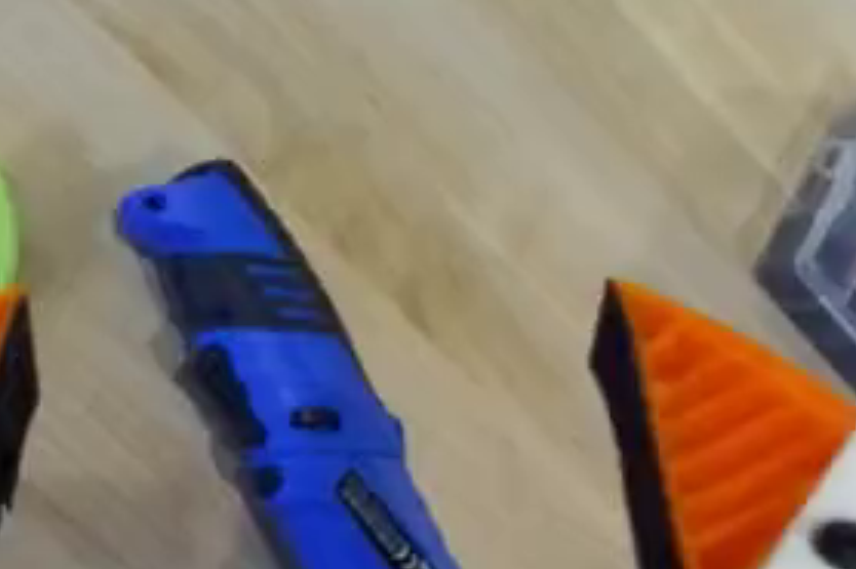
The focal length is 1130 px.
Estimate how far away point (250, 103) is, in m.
0.403
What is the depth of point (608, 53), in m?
0.486
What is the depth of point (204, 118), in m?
0.393
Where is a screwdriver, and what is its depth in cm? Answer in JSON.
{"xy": [309, 441], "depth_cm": 33.9}
